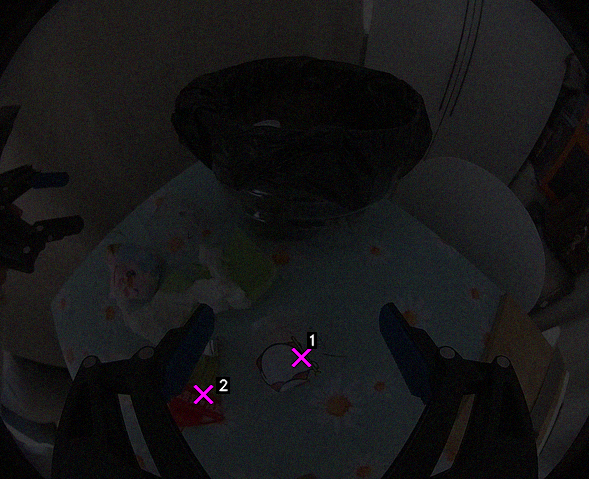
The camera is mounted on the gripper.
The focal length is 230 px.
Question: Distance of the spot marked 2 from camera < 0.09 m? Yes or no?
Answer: no

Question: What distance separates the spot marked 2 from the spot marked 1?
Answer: about 0.12 m

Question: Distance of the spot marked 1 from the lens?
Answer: about 0.17 m

